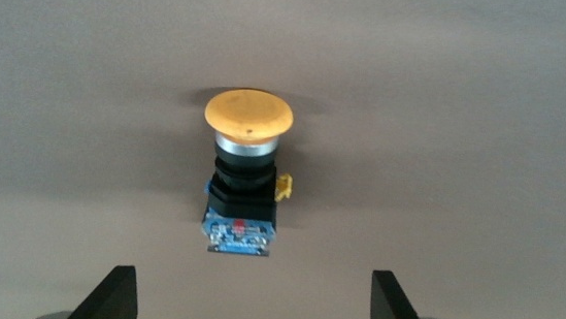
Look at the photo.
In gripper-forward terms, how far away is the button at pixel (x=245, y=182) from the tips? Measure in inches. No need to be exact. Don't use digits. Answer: One inch
